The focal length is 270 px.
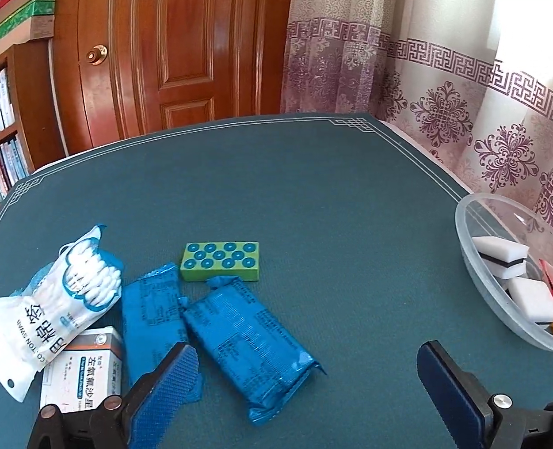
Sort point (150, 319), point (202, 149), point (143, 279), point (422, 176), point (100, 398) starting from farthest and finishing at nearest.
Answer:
point (202, 149), point (422, 176), point (143, 279), point (150, 319), point (100, 398)

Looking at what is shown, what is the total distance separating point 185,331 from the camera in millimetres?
153

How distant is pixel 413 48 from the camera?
39.1 cm

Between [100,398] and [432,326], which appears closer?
[100,398]

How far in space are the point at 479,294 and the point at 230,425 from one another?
0.235m

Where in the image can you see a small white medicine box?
(82, 365)

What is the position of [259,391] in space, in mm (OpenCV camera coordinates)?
(-11, 88, 124)

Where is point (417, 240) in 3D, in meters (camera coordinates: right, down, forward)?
(0.140, 0.013, 0.246)

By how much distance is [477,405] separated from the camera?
1.95 inches

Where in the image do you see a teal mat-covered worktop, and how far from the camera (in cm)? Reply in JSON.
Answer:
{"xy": [352, 201], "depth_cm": 29.0}

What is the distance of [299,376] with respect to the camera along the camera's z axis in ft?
0.433

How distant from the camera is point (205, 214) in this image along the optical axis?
10.54 inches

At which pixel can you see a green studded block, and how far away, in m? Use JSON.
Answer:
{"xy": [219, 261], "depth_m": 0.202}

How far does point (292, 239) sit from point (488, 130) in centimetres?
33.1

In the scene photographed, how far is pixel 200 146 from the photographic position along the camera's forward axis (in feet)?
1.281

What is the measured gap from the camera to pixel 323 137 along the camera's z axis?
1.386 ft

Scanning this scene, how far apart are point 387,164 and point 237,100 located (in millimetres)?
727

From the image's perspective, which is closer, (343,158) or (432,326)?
(432,326)

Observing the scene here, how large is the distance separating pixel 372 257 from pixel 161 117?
0.913m

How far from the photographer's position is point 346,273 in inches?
8.39
